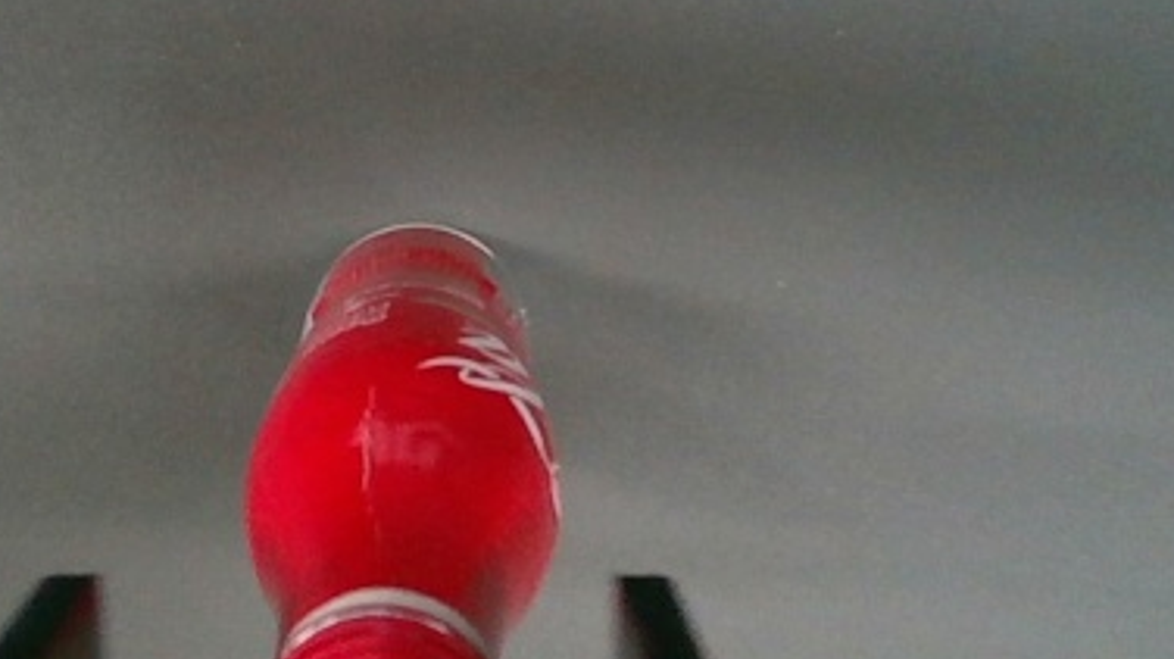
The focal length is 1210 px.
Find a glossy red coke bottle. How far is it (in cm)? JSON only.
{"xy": [404, 501], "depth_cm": 16.3}
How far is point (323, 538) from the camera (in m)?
0.159
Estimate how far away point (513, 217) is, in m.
0.301
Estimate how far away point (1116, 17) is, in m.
0.291
